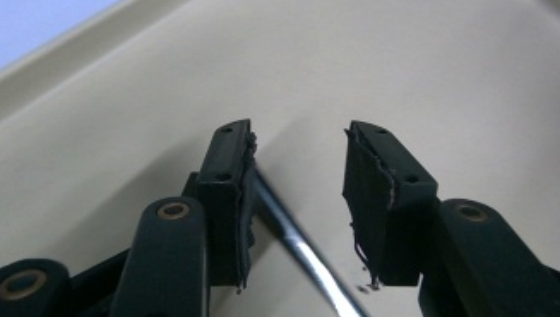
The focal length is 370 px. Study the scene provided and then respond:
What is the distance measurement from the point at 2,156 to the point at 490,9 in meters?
0.235

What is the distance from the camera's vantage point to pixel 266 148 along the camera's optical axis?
0.136 metres

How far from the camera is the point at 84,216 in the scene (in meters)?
0.110

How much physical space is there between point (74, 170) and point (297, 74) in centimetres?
8.9

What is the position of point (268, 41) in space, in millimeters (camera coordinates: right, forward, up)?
(-5, 151, 48)

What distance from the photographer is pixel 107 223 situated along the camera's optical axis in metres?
0.112

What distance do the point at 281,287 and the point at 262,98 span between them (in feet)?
0.223

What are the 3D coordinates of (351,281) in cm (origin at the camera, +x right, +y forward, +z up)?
(2.4, 12.9, -4.2)

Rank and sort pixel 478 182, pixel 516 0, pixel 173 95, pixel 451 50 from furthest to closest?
pixel 516 0 > pixel 451 50 > pixel 478 182 > pixel 173 95

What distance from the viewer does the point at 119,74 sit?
0.419 ft

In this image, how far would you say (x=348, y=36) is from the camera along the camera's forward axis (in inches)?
6.52

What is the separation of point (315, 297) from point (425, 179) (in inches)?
2.61

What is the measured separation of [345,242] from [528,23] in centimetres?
17.5

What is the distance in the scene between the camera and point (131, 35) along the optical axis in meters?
0.132

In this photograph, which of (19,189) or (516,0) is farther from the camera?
(516,0)

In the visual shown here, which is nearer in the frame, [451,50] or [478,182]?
[478,182]

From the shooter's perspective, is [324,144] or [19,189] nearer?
[19,189]

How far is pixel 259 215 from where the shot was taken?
12.7 centimetres

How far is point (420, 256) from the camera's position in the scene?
7.8 centimetres

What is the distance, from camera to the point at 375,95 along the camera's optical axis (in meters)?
0.159

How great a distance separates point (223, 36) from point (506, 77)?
0.142 meters

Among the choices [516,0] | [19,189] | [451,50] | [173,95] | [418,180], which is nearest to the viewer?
[418,180]

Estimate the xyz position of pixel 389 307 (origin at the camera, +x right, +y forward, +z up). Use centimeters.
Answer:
(3.7, 13.0, -5.1)
